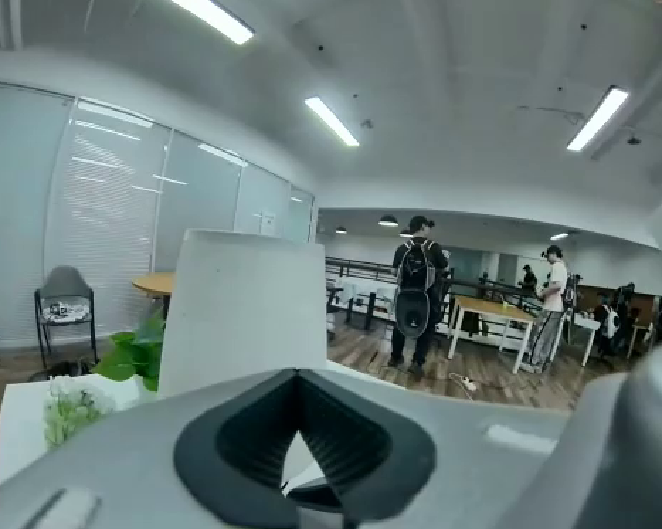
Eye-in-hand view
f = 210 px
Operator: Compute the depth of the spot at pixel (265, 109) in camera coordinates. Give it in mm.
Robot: Roughly 2620 mm from the viewpoint.
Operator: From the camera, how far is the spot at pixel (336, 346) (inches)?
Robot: Depth: 99.4 in.
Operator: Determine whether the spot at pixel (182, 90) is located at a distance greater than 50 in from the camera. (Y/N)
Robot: Y
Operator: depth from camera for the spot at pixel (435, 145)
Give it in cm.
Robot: Its depth is about 329.6 cm.
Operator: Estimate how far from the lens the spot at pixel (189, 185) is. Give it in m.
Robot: I'd say 2.001 m.
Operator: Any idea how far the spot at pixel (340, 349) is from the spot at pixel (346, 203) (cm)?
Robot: Best guess: 259.9 cm.
